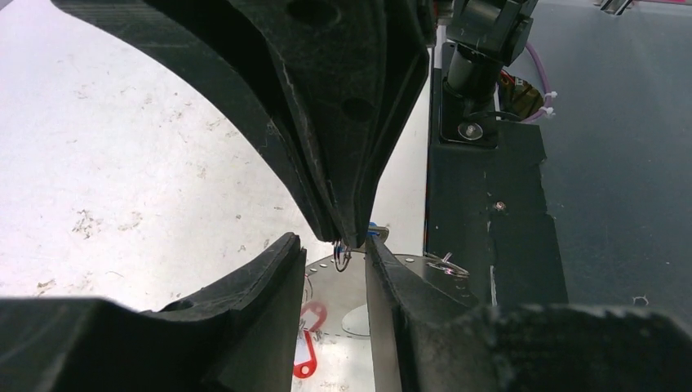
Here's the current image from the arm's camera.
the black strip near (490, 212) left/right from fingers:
16.0 centimetres right
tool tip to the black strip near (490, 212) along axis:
15.0 centimetres
